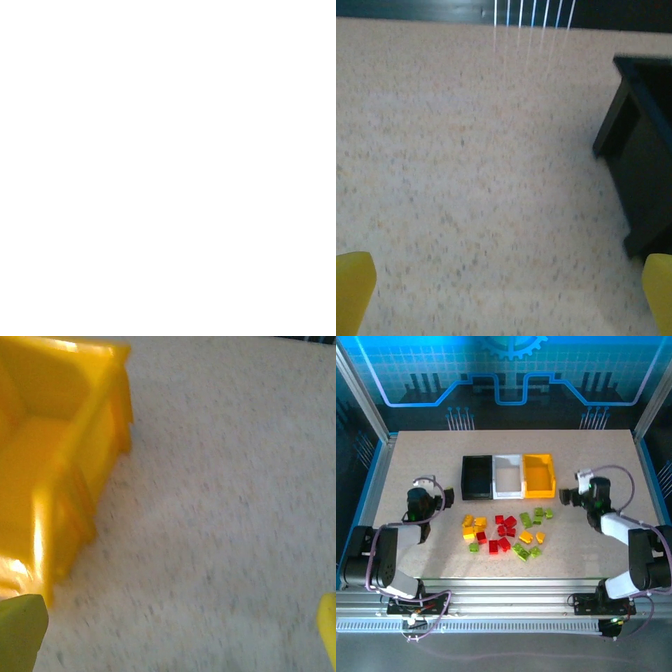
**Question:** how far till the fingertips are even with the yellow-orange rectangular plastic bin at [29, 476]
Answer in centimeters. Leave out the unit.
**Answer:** 14.4

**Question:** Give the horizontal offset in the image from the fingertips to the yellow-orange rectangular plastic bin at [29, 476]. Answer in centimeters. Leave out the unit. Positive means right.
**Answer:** -12.4

